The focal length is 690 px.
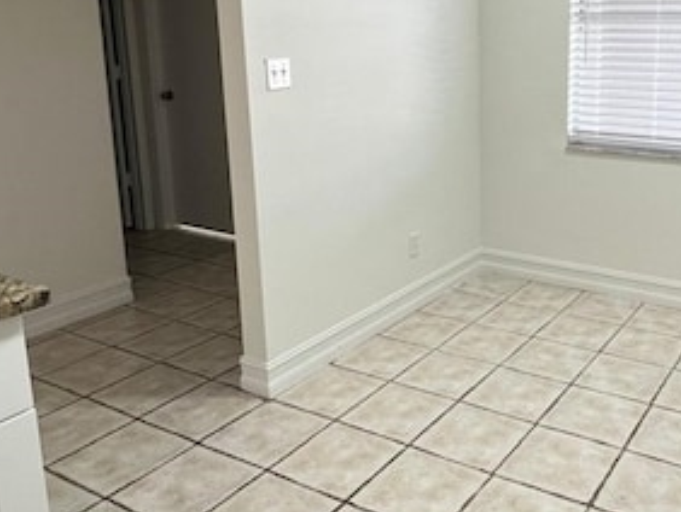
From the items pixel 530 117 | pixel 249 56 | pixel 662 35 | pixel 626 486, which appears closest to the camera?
pixel 626 486

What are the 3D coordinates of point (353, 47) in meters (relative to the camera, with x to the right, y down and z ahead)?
(0.06, -0.86, 2.83)

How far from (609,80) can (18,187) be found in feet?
9.26

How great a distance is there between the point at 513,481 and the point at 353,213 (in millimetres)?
1312

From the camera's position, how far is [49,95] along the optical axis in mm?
3619

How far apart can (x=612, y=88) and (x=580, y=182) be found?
0.51m

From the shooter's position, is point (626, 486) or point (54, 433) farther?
point (54, 433)

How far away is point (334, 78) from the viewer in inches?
110

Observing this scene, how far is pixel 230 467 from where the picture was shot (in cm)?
246

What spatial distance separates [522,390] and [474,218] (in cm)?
137

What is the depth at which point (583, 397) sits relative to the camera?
2.58 meters

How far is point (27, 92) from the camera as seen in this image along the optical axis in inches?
140

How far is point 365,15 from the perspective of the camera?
2.85 metres

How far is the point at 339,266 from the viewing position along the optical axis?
3.04 m

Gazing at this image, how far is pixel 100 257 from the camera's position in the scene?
155 inches

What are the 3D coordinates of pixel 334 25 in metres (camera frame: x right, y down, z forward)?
(-0.02, -0.92, 2.73)

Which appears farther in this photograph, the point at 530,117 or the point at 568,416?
the point at 530,117

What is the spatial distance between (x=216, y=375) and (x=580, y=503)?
1596 millimetres

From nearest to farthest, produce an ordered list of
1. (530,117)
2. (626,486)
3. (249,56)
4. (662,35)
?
(626,486) → (249,56) → (662,35) → (530,117)

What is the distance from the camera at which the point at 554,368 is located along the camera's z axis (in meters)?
2.82

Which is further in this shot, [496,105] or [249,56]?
[496,105]

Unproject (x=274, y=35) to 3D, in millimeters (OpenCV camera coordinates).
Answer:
(-224, -793, 2506)

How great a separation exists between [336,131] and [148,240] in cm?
271
